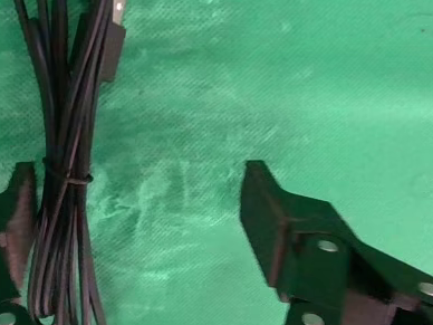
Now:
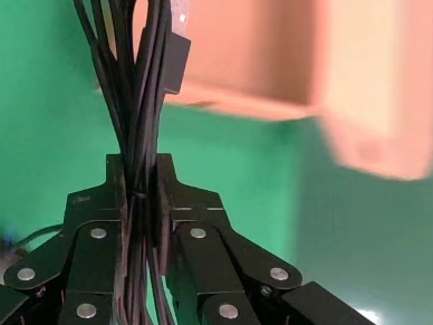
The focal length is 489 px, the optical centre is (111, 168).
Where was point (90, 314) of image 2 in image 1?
on the gripper
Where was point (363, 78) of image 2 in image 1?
out of view
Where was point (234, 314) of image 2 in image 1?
on the gripper
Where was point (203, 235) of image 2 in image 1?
on the gripper
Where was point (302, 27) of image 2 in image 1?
out of view
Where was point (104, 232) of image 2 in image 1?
on the gripper
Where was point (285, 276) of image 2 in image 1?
on the gripper
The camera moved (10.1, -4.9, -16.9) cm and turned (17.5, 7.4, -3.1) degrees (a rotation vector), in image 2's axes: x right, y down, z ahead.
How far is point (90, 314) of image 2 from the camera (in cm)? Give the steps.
In image 1: it moves with the camera, so can't triangulate
Depth by eye ≈ 8.7 cm
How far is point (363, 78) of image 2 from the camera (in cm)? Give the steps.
In image 1: out of view, so can't triangulate
Depth by eye ≈ 44.2 cm
